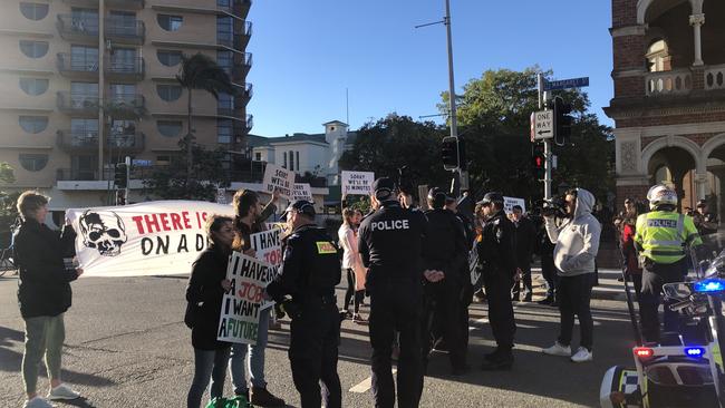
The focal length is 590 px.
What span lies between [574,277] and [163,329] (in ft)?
19.4

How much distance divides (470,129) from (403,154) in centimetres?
465

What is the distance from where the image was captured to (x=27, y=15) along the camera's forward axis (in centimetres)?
4612

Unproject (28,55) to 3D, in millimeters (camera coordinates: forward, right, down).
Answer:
(46375, -26125, -11645)

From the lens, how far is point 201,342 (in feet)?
14.7

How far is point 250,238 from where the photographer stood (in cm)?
580

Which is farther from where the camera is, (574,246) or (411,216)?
(574,246)

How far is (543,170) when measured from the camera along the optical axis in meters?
14.2

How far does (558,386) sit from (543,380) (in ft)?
0.71

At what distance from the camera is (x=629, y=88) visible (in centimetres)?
1825

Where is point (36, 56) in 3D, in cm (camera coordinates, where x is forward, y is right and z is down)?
(4650, -2558, -1159)

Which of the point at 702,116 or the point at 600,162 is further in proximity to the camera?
the point at 600,162

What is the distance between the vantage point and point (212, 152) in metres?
44.8

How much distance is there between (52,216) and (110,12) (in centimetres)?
1747

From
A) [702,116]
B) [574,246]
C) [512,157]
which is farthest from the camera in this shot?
[512,157]

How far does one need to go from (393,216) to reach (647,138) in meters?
15.9

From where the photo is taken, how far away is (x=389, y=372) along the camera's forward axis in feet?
16.2

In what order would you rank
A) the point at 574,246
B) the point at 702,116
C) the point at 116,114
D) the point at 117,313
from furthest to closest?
the point at 116,114
the point at 702,116
the point at 117,313
the point at 574,246

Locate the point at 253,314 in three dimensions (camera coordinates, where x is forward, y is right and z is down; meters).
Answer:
(5.00, -0.92, 0.94)

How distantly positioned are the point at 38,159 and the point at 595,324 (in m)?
47.8

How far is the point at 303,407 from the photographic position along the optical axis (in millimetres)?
4375

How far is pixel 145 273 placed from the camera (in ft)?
21.3

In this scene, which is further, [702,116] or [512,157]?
[512,157]
